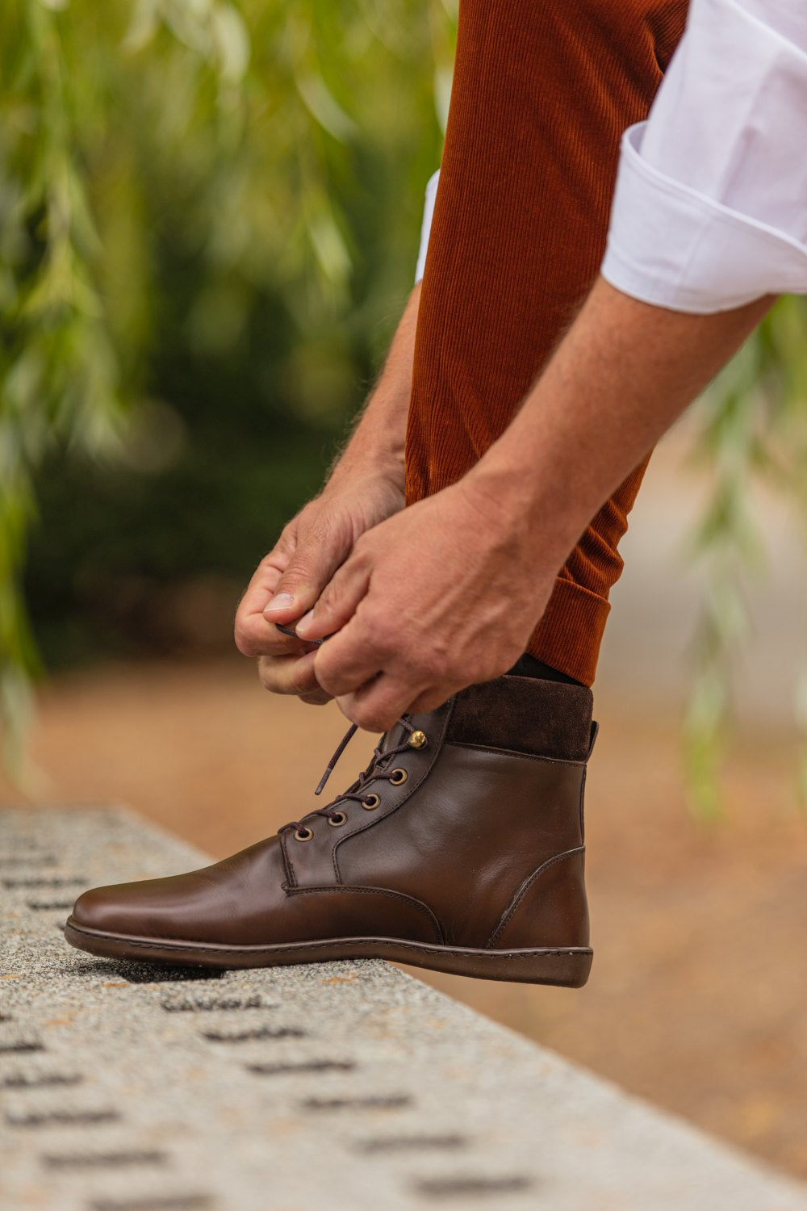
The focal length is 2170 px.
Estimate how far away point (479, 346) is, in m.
1.169
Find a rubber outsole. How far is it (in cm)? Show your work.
Position in the image: (391, 949)
Edge pixels: (64, 935), (591, 968)
Span in pixels = √((591 − 64)² + (968 − 935)²) = 528 px
True span ≈ 29.4 cm
Distance from the camera = focal length × true span ÷ span in pixels = 2170 × 29.4 ÷ 528 = 120.8 cm
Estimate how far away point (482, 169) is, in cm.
116.5
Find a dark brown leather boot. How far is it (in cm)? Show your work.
Position in the image: (399, 857)
Edge pixels: (73, 944), (581, 799)
Span in pixels = √((581 − 73)² + (944 − 799)²) = 528 px
True span ≈ 29.4 cm
Distance from the camera = focal length × true span ÷ span in pixels = 2170 × 29.4 ÷ 528 = 120.8 cm
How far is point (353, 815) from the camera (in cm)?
122.0
